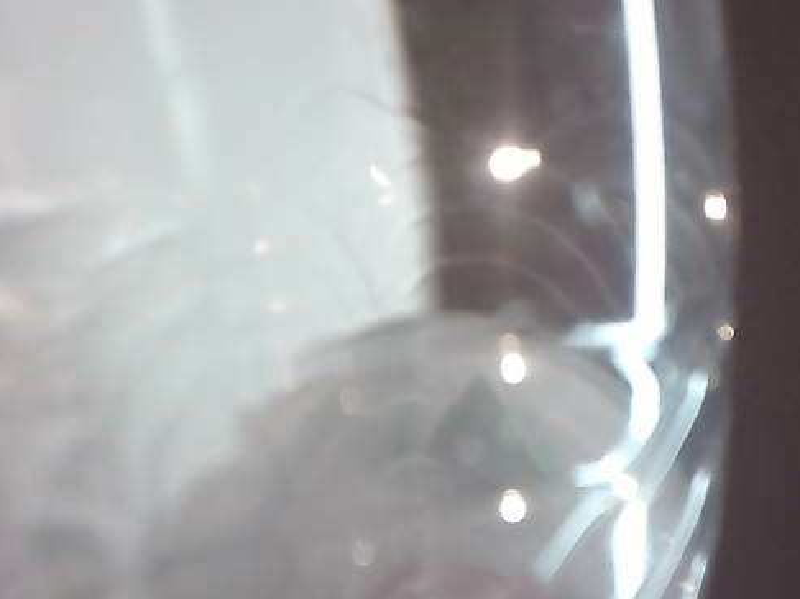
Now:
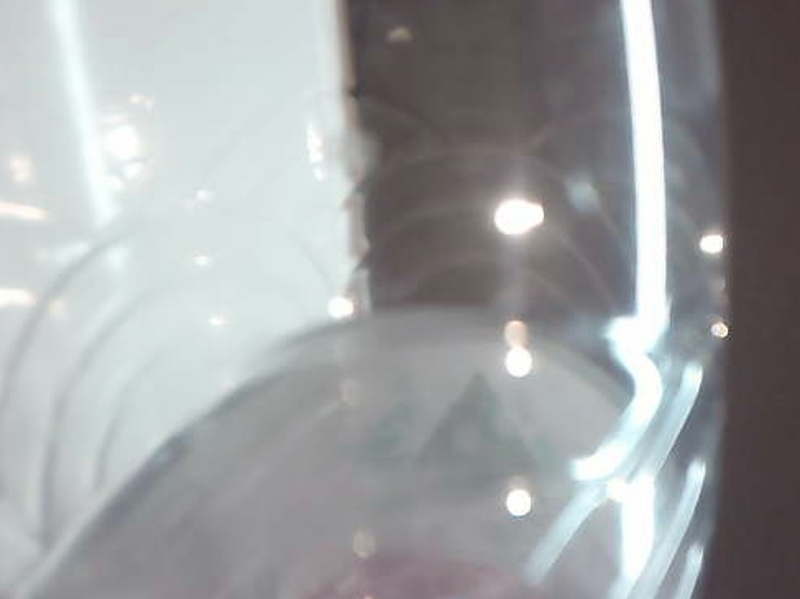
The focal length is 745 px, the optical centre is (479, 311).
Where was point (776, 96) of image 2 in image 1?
out of view
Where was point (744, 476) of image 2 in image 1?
out of view
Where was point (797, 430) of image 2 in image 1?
out of view
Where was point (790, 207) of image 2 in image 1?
out of view
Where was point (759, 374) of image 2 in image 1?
out of view
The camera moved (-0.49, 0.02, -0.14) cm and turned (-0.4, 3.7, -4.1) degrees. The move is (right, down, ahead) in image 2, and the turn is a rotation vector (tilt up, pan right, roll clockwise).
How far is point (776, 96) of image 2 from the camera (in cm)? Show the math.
Same point in image 1: out of view, so can't triangulate
Depth ≈ 37.2 cm
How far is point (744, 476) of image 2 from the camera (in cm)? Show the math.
Same point in image 1: out of view, so can't triangulate
Depth ≈ 39.5 cm
